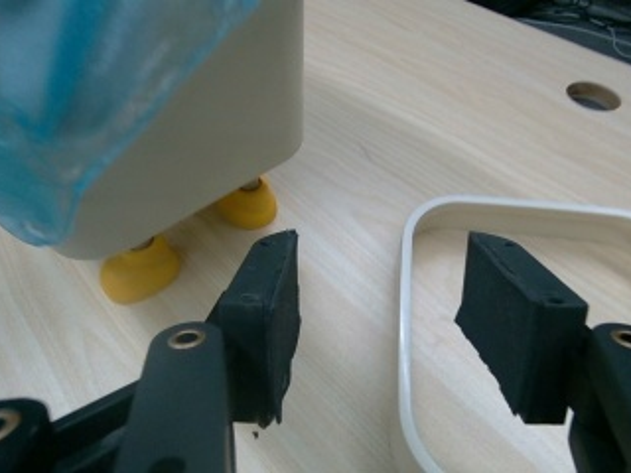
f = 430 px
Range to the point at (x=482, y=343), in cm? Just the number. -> 9.0
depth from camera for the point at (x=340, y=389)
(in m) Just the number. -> 0.226
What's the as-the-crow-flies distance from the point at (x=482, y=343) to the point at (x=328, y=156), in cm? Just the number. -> 26.7
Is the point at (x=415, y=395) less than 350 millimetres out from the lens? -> Yes
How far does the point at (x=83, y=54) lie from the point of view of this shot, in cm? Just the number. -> 12.1
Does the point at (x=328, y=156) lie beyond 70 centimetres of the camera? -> No
